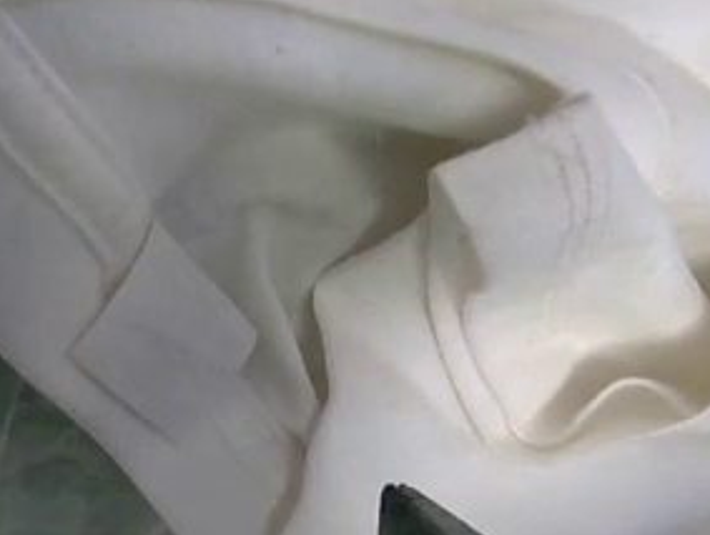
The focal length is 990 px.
1. Looking at this photo, what's the depth of the cream-white t-shirt at 523,305 (millimetres)?
183
2. What depth does the camera see the spot at pixel 360,43 at (millimetres)?
149
3. Estimate how far from the lens the spot at pixel 661,388 is. (Unit: millimetres)
212
4. How far from the spot at pixel 651,430 is the cream-white t-shirt at 523,305 (millimetres)?
52
5. distance from camera to the spot at pixel 402,242 (millimetres)?
178
6. Guess how far the spot at pixel 154,408 is from the lens. (Unit: millimetres)
161
